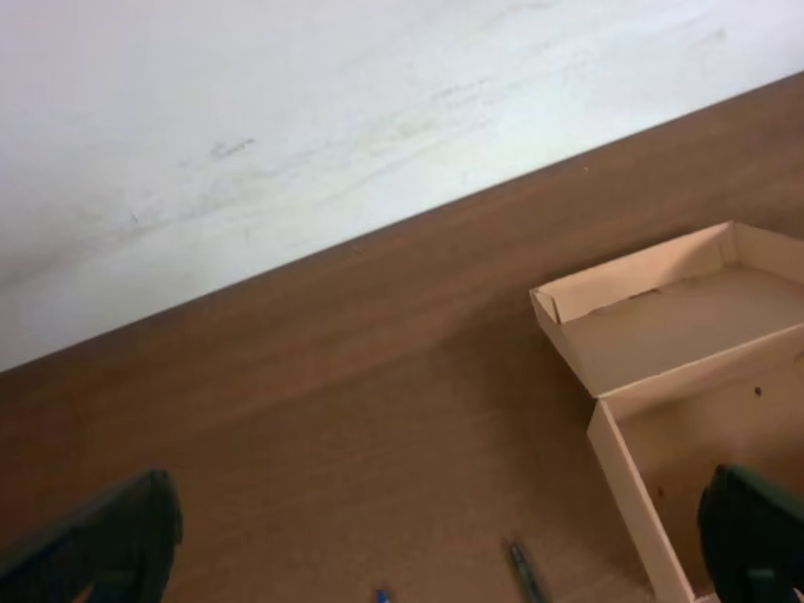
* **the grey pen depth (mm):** 428
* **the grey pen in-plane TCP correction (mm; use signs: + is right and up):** [62, -307]
